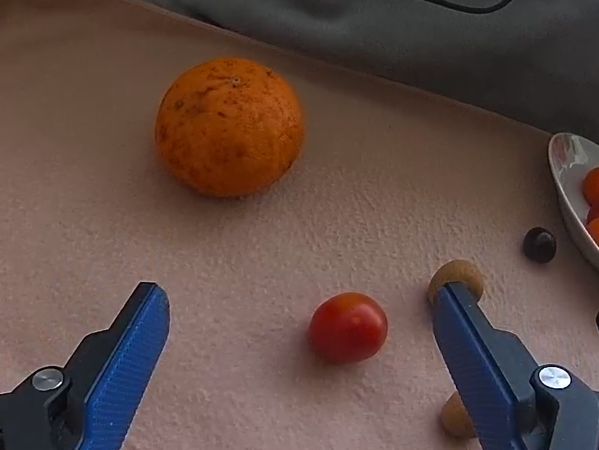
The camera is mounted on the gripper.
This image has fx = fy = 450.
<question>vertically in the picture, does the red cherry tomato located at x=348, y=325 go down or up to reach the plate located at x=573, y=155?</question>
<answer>Up</answer>
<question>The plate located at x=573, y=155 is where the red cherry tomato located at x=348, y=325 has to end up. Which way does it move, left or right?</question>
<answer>Right</answer>
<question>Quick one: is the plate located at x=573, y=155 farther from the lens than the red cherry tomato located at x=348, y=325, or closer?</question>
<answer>Farther</answer>
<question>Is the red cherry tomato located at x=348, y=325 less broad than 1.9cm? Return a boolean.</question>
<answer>False</answer>
